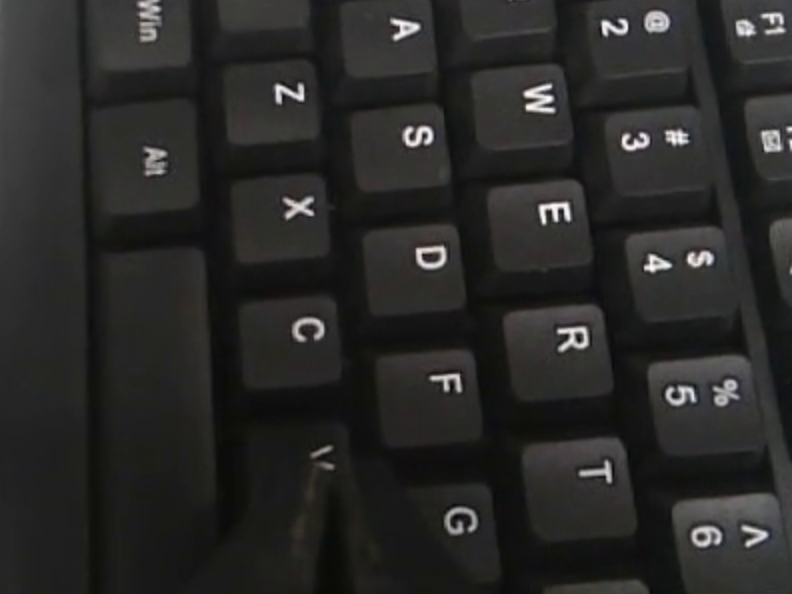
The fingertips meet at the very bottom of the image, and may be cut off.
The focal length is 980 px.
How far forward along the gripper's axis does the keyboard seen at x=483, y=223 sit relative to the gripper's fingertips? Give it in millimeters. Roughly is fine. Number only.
42

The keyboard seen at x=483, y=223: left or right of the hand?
right

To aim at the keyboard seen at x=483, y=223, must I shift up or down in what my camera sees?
up

